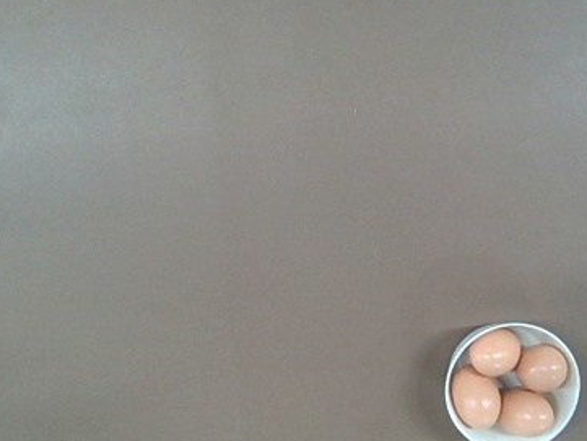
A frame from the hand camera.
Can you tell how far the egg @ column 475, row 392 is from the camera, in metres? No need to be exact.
about 0.55 m
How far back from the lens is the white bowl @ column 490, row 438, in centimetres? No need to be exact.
about 56 cm
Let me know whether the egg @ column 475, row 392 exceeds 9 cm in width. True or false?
false
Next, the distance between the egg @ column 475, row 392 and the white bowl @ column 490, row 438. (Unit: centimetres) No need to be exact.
about 5 cm
